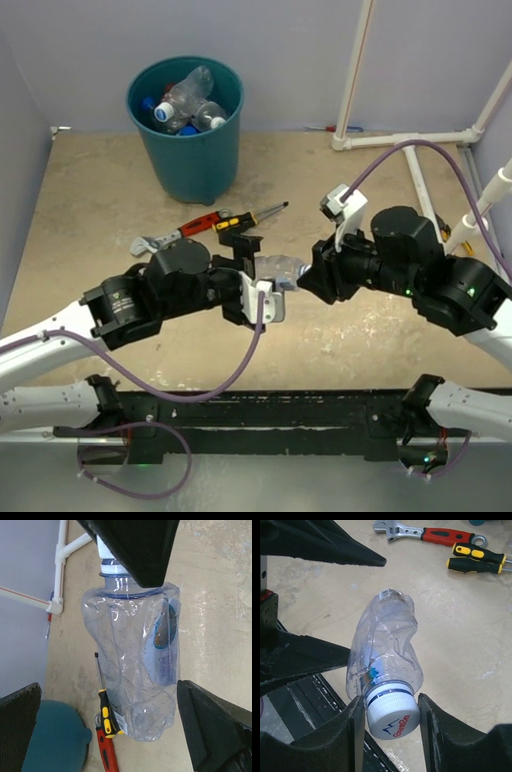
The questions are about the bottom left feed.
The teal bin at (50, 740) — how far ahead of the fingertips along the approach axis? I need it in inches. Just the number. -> 3.1
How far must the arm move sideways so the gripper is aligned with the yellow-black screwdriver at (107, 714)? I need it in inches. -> 1.1 left
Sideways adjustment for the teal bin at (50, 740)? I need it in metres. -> 0.136 left
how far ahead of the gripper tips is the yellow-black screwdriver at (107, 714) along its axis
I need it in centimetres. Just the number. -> 13.2
